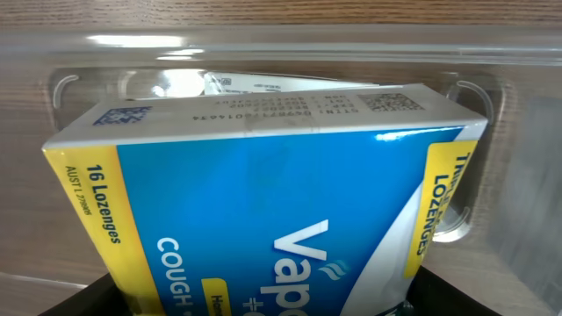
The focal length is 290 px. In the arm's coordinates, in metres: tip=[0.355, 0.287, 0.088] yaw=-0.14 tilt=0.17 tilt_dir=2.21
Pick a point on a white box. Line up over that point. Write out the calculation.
White box: pixel (262, 83)
Going straight down, the gripper lands at: (297, 164)
Gap right in the picture ~ -0.022 m
Gap up in the picture ~ 0.051 m
Picture right, in the arm's axes = (cos(yaw), sin(yaw)) = (cos(-0.14), sin(-0.14)) = (0.990, -0.140)
Picture up, in the arm's axes = (-sin(yaw), cos(yaw)) = (0.140, 0.990)
Move = gap right * picture right + gap up * picture up = -0.022 * (0.990, -0.140) + 0.051 * (0.140, 0.990) = (-0.015, 0.054) m
Goal = tip + move = (0.355, 0.287) + (-0.015, 0.054) = (0.340, 0.341) m
Distance to move = sqrt((-0.015)**2 + 0.054**2) = 0.056 m
Lined up before moving (within 0.02 m)? 0.056 >= 0.02, so no
